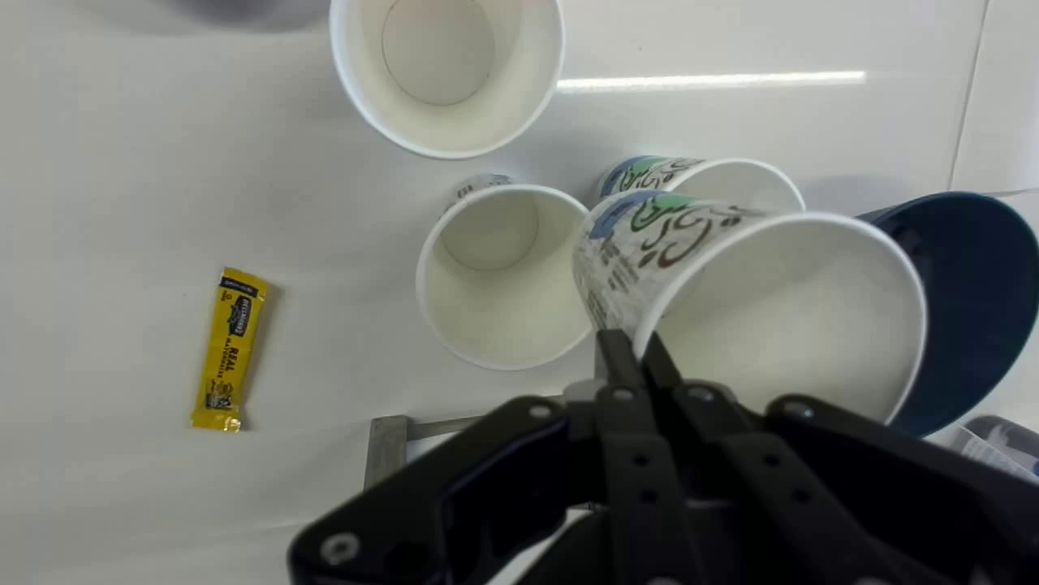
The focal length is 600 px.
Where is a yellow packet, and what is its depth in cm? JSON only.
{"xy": [243, 289], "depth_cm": 35.2}
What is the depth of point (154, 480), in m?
0.40
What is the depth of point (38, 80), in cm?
30.0
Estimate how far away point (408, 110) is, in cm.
32.3
